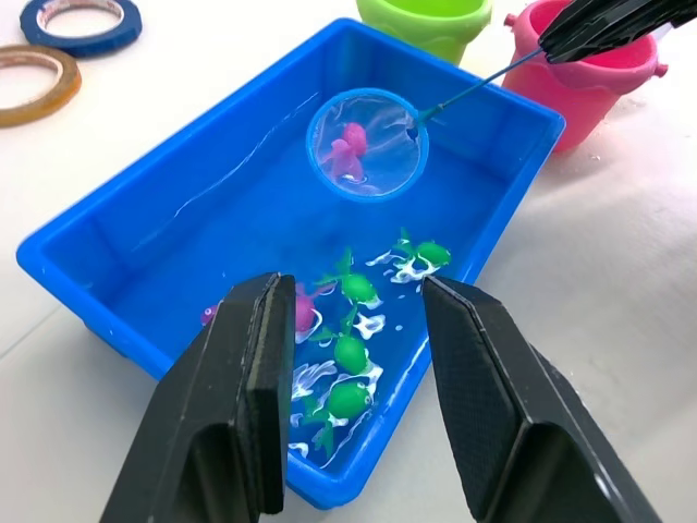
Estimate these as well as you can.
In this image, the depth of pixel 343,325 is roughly 262 millimeters.
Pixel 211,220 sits 300 millimeters from the camera.
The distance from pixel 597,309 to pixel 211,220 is 291 millimeters.
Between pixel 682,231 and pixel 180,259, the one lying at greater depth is pixel 682,231.
